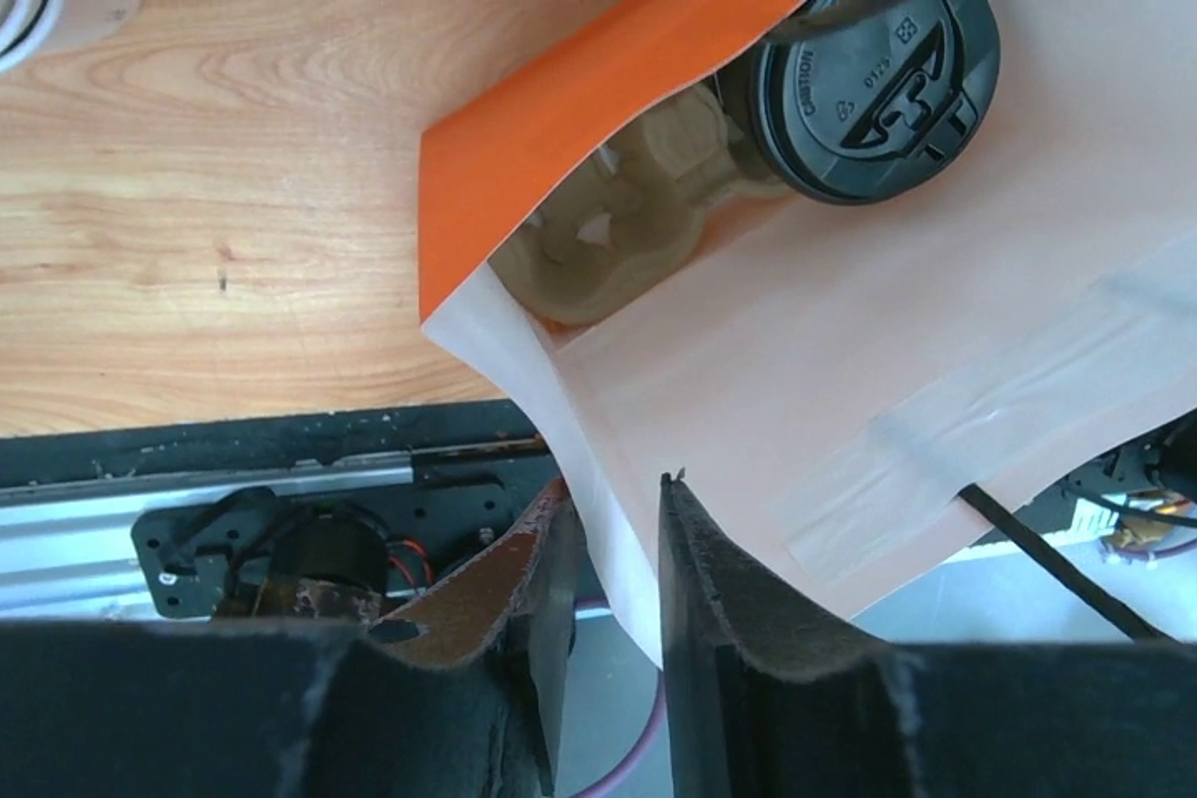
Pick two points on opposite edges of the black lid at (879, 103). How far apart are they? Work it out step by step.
Physical size ≈ 8.5 cm
Edge pixels: (757, 141), (997, 68)
Size in the image = √((997 - 757)² + (141 - 68)²) = 251 px
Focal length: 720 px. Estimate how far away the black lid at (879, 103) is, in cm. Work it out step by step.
Distance from the camera = focal length × physical size / size in the image = 720 × 8.5 / 251 = 24.4 cm
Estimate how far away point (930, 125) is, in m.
0.254
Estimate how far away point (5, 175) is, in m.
0.308
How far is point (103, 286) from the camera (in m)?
0.336
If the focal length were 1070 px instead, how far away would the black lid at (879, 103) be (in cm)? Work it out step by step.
Distance from the camera = focal length × physical size / size in the image = 1070 × 8.5 / 251 = 36.2 cm
